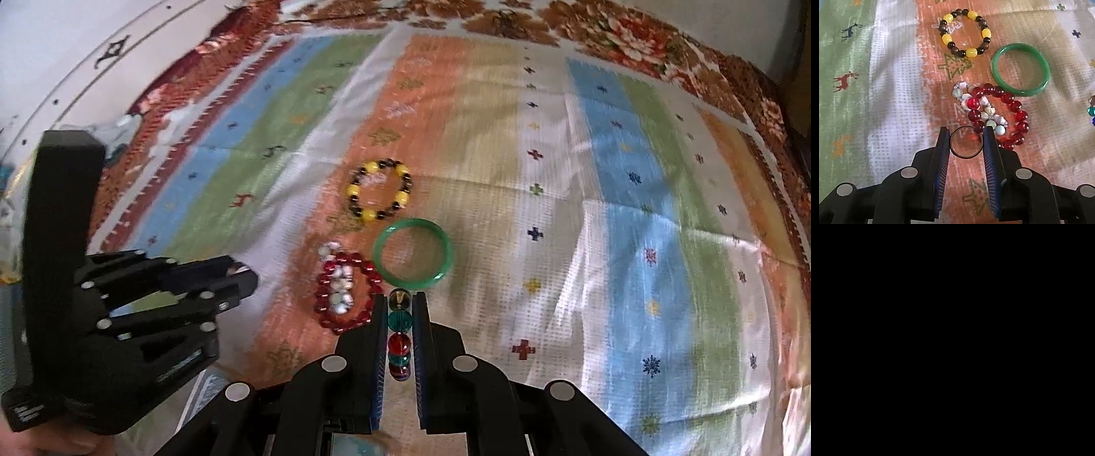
In camera coordinates, the spot at x=1042, y=156 has a depth of 0.210 meters.
In camera coordinates, the cloth seen at x=893, y=28 has a depth of 0.271 meters.
In camera coordinates, the spot at x=1067, y=191 has a depth of 0.071 meters.
In camera coordinates, the spot at x=1050, y=17 has a depth of 0.279 meters.
In camera coordinates, the spot at x=1080, y=66 has a depth of 0.248 meters.
In camera coordinates, the spot at x=912, y=90 has a depth of 0.235 meters.
Comparing how far the spot at x=980, y=211 and the spot at x=820, y=42 are from the camera, the nearer is the spot at x=980, y=211.
The distance from the cloth seen at x=893, y=28 to the spot at x=1080, y=66 is 0.267 meters.
